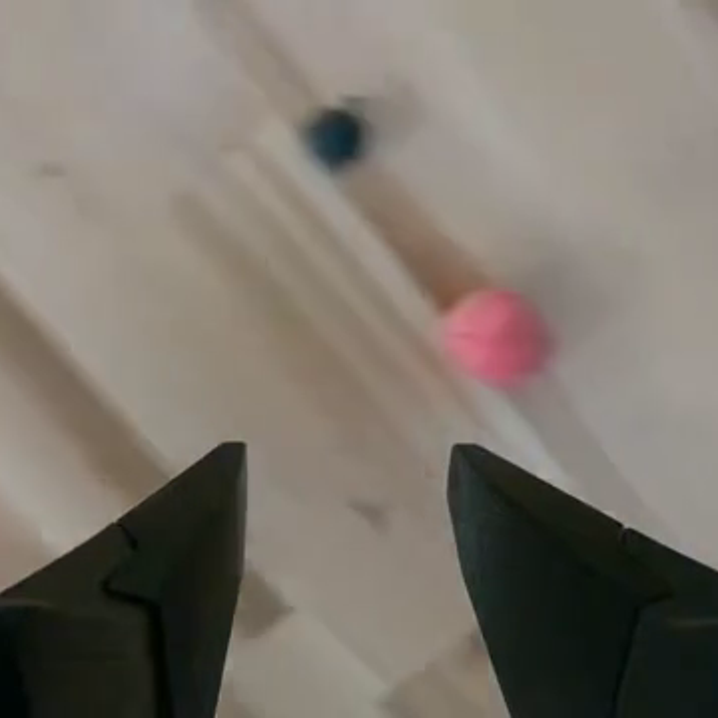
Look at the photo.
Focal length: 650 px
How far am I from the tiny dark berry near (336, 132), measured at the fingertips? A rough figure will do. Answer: 4 inches
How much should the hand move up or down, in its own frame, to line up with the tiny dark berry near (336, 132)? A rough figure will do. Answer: up by 2 inches
